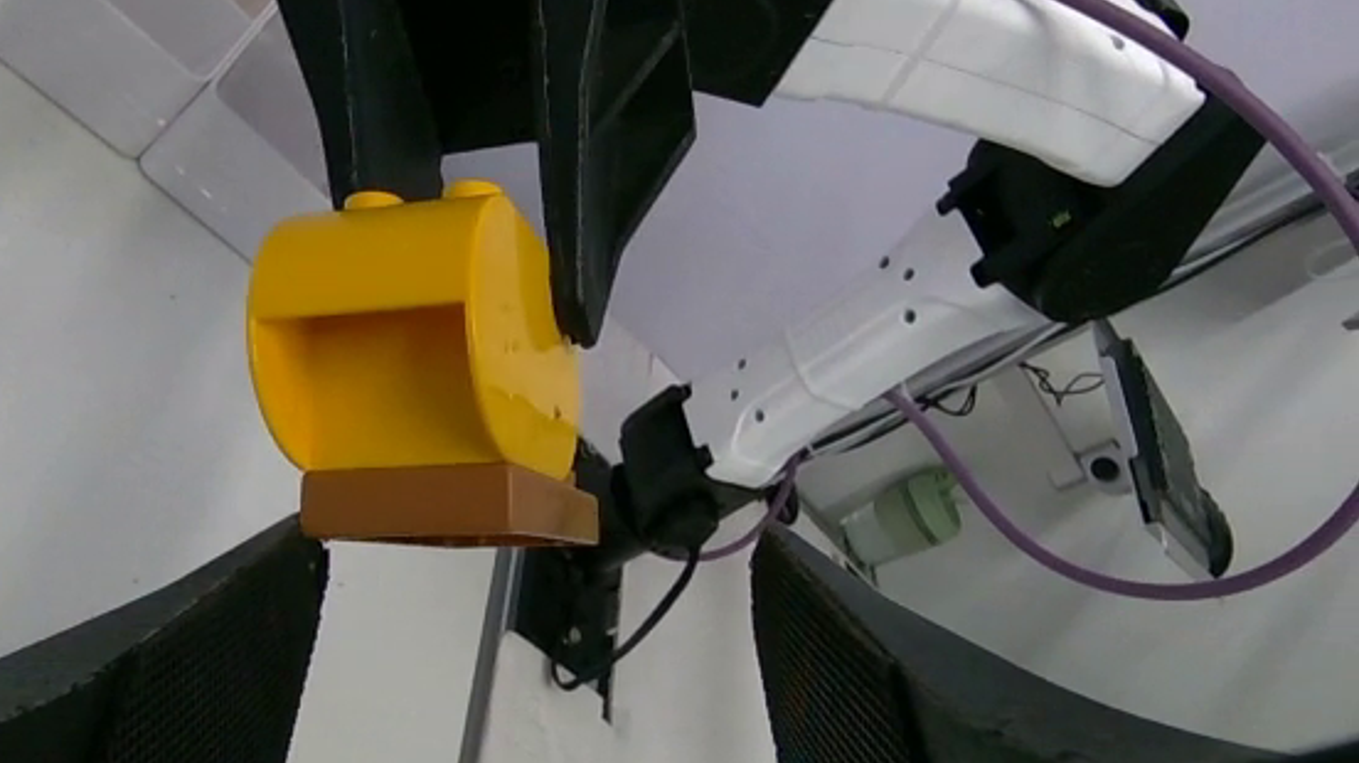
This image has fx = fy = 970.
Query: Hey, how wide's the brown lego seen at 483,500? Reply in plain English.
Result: Somewhere near 1.1 centimeters.
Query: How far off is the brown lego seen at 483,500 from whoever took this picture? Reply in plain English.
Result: I'd estimate 13.2 centimeters.
